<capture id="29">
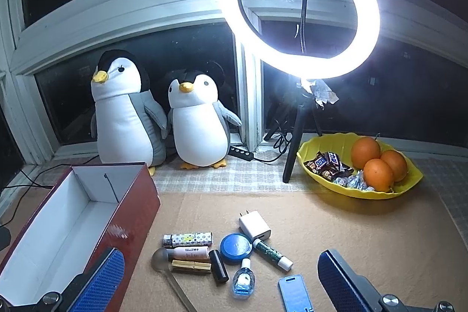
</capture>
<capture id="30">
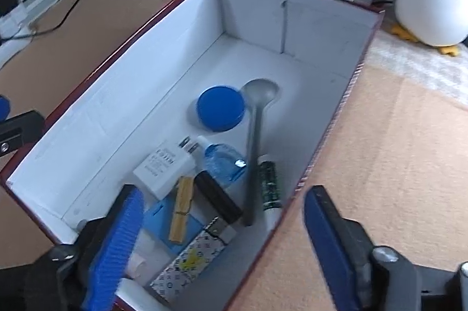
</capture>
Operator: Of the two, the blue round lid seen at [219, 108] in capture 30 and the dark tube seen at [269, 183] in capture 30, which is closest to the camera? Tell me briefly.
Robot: Looks like the dark tube.
